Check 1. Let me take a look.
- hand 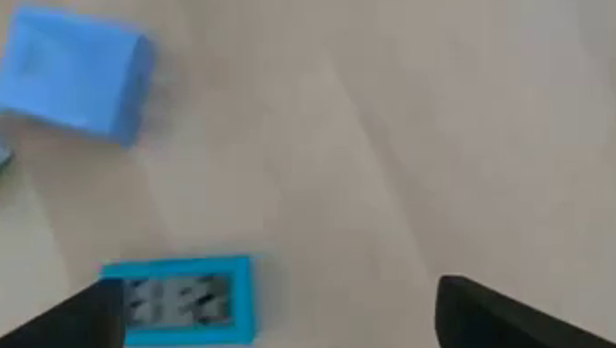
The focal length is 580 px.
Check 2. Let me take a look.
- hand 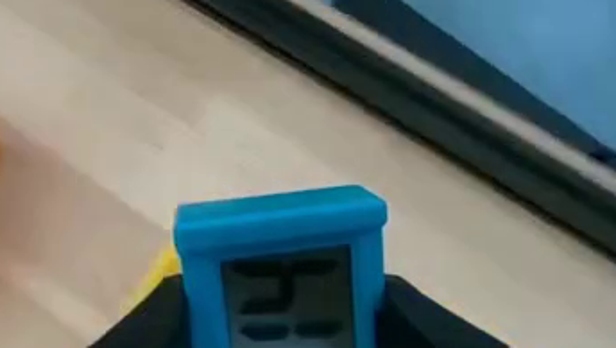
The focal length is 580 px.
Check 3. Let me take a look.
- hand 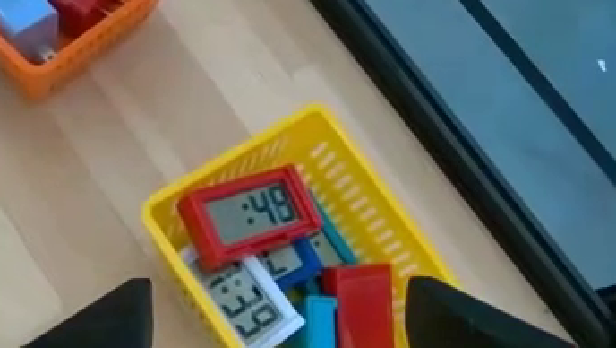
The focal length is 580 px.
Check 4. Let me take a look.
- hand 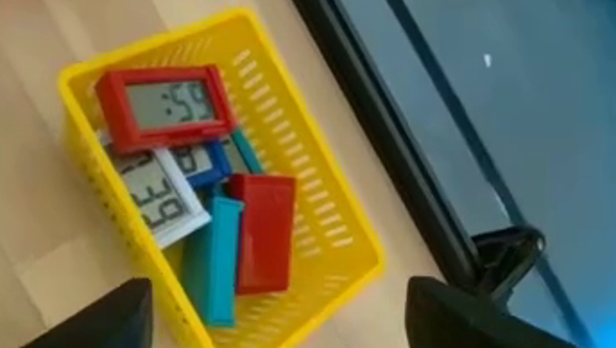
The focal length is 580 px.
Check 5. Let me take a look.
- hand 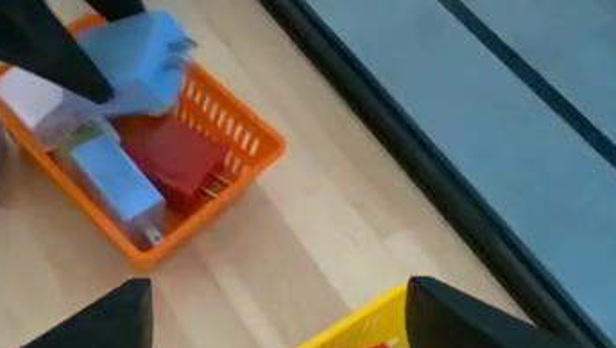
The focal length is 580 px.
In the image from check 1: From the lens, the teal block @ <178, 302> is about 9 in away.
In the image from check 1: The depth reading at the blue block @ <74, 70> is 9 in.
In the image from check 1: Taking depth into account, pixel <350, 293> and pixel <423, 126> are 3 in apart.
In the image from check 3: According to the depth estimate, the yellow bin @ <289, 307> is 11 in from the camera.
